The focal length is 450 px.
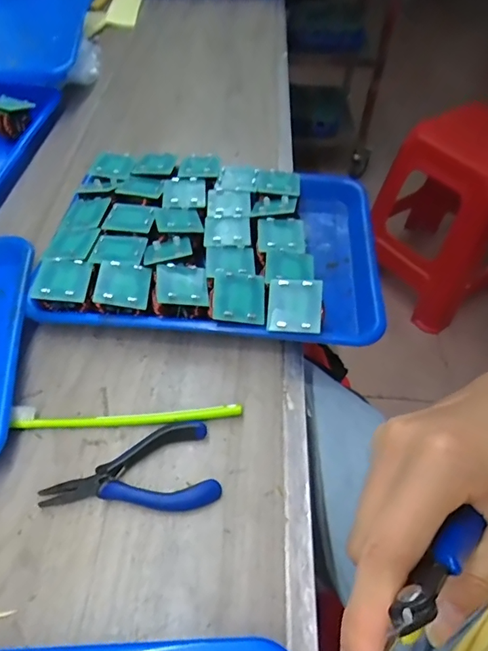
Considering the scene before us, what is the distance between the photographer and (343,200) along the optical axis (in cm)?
55.4

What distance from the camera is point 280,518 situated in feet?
1.056

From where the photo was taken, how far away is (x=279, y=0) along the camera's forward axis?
1.180 metres

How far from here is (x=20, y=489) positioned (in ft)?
1.100

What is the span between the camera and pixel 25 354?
40.6 cm

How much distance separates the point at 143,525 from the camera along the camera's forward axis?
1.046 feet

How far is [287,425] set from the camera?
366mm

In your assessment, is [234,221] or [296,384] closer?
[296,384]

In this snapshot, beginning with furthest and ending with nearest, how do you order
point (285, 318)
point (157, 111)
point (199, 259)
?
point (157, 111), point (199, 259), point (285, 318)

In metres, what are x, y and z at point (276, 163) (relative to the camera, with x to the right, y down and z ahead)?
(0.046, -0.229, 0.636)

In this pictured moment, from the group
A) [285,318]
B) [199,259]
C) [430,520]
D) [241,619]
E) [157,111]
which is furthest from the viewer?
[157,111]

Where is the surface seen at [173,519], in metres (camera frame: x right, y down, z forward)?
(-0.050, 0.138, 0.322)

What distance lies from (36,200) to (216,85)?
15.67 inches

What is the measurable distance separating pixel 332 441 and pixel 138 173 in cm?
35.6

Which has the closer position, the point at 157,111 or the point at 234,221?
the point at 234,221

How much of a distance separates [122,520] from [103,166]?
14.78 inches

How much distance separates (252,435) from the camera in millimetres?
362

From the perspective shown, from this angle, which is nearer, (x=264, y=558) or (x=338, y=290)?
(x=264, y=558)

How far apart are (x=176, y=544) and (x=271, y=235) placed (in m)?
0.284

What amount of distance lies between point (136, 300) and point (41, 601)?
0.742 feet

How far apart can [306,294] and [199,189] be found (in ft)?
0.634

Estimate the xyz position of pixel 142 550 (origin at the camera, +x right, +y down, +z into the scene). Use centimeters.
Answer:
(-7.0, 15.4, 30.9)

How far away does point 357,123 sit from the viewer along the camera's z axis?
100.65 inches
